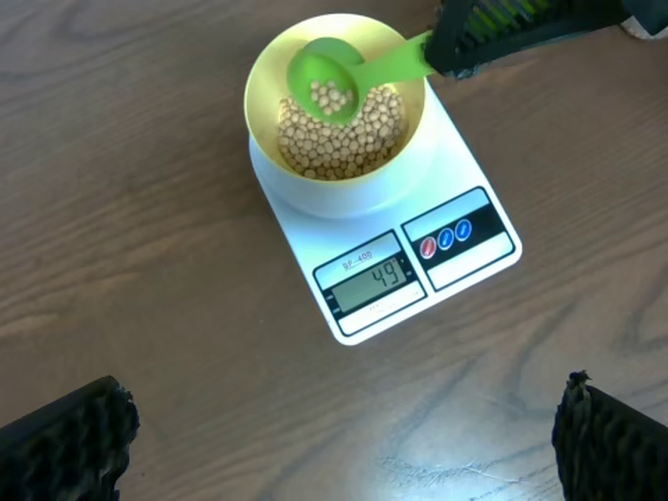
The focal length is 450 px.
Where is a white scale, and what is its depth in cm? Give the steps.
Pixel: (387, 262)
Edges: (298, 261), (479, 170)
Size in pixels = √((479 − 298)² + (261 − 170)²) = 203 px
True size ≈ 14.9 cm
Distance from the camera = focal length × true size / size in pixels = 450 × 14.9 / 203 = 33.0 cm
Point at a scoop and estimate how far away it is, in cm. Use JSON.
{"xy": [327, 60], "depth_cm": 23.4}
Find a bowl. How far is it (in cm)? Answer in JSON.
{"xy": [352, 196], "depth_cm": 30.7}
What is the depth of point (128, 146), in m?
0.39
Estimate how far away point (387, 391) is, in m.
0.33
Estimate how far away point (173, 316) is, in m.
0.35
